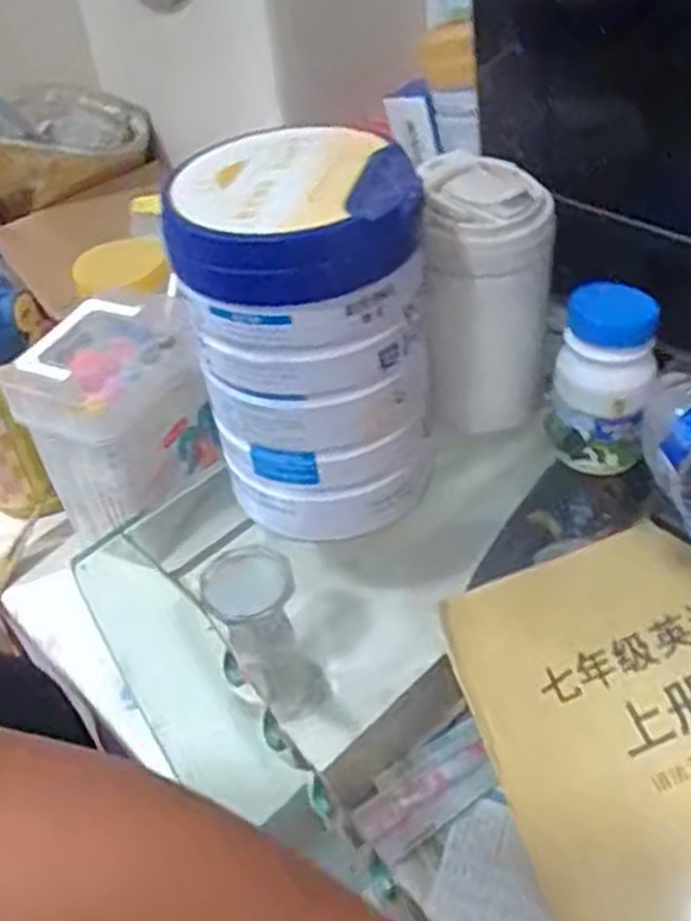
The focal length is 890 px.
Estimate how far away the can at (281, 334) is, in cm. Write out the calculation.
Edges: (288, 126), (301, 542)
Actual size ~ 22.4 cm
Size in the image = sqrt((301 - 288)**2 + (542 - 126)**2) = 416 px
Distance from the camera = focal length * actual size / size in the image = 890 * 22.4 / 416 = 47.9 cm
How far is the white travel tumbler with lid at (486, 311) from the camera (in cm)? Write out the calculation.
Edges: (486, 157), (499, 433)
Actual size ~ 16.1 cm
Size in the image = sqrt((499 - 486)**2 + (433 - 157)**2) = 276 px
Distance from the camera = focal length * actual size / size in the image = 890 * 16.1 / 276 = 51.9 cm
